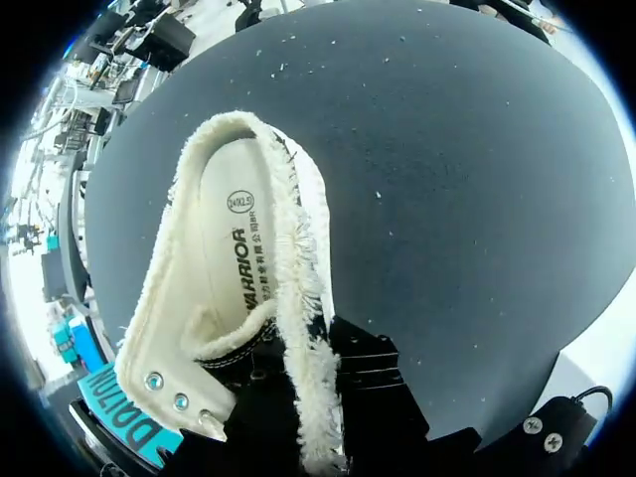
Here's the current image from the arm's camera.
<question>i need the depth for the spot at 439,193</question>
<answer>roughly 10.5cm</answer>
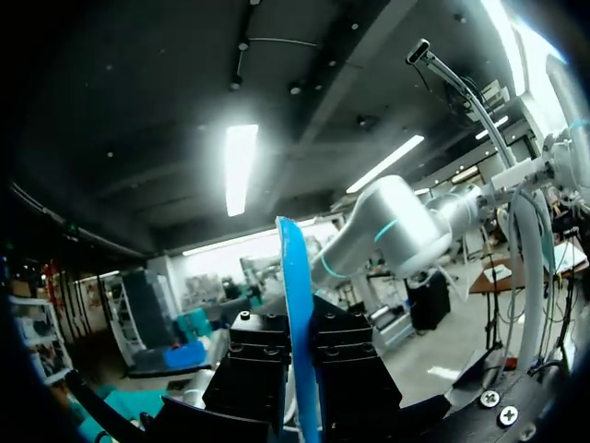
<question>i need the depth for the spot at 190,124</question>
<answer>roughly 187.4cm</answer>
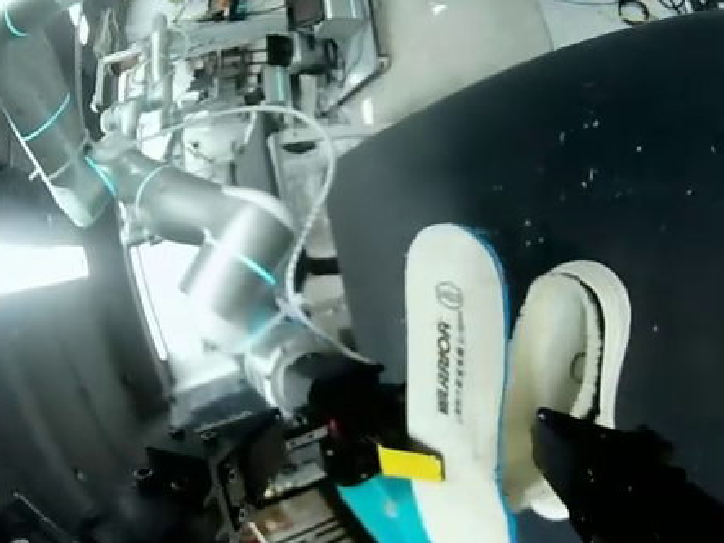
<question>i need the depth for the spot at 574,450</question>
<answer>roughly 6.4cm</answer>
